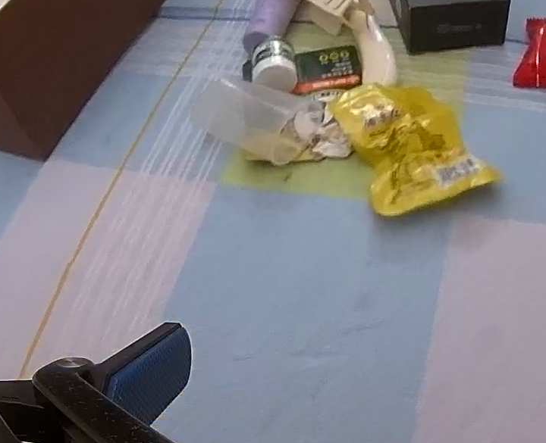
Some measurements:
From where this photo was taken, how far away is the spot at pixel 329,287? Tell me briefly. About 31.2 centimetres from the camera.
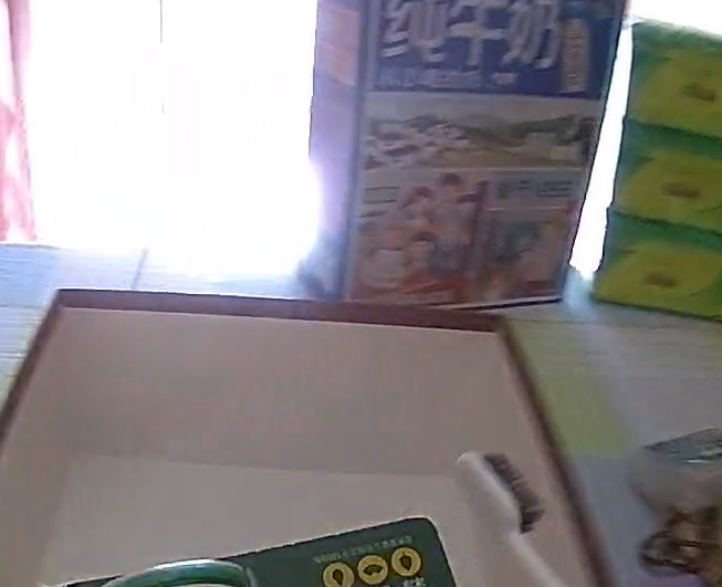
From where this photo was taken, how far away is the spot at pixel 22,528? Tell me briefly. About 34.9 centimetres from the camera.
